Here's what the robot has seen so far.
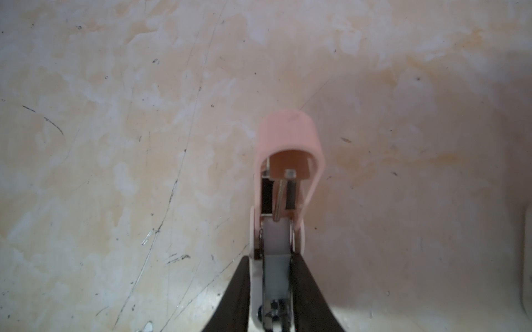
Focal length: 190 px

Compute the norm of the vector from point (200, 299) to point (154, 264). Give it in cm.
3.8 centimeters.
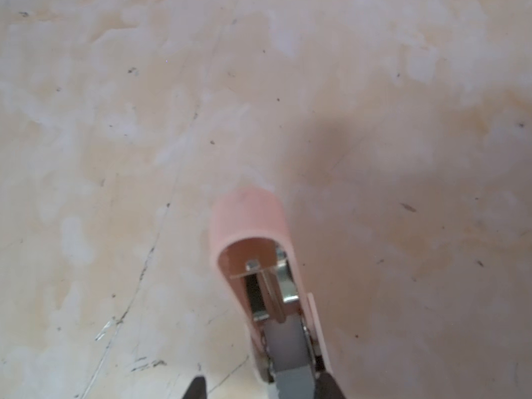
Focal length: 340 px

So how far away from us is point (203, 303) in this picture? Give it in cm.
14.9 centimeters.
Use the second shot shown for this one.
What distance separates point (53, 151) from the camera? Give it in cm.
17.2 centimeters.
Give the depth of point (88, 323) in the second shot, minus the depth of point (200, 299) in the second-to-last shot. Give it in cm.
3.5 centimeters.
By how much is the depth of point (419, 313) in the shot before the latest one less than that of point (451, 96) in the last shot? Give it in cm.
4.9 centimeters.
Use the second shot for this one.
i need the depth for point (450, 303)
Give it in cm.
13.8 centimeters.
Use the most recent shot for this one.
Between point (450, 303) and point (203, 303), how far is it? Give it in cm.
10.3 centimeters.
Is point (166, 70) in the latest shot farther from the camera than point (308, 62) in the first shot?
Yes.
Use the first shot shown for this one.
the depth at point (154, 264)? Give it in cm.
12.4 centimeters.
